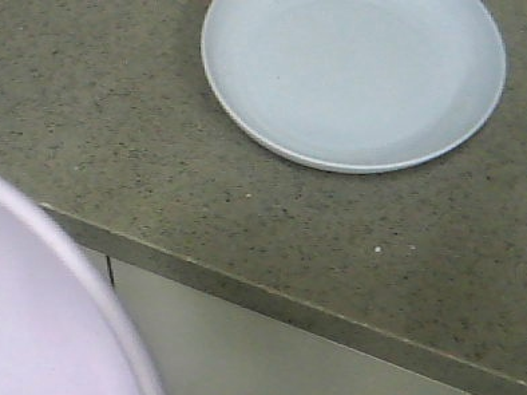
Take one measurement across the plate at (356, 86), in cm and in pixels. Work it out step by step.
Actual size ≈ 20.1 cm
Edges: (212, 86), (502, 86)
Size in the image = 502 - 212 = 290 px
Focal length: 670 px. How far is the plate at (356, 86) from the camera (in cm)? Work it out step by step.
Depth = focal length * actual size / size in the image = 670 * 20.1 / 290 = 46.4 cm
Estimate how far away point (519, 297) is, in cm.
42.9
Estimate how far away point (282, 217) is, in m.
0.459
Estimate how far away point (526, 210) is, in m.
0.456
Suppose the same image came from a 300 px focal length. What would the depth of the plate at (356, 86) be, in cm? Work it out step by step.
Depth = focal length * actual size / size in the image = 300 * 20.1 / 290 = 20.8 cm
